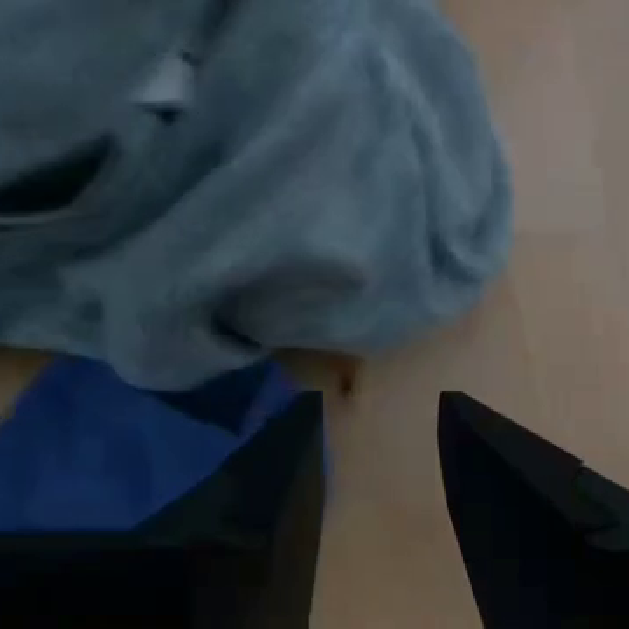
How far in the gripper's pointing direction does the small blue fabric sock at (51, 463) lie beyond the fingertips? About 1 inch along the axis.
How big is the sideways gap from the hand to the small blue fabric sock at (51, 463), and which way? Around 3 inches to the left.
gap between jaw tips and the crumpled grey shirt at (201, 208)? The crumpled grey shirt at (201, 208) is 2 inches away.
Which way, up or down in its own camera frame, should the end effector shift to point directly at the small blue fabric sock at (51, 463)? Down, in the image.
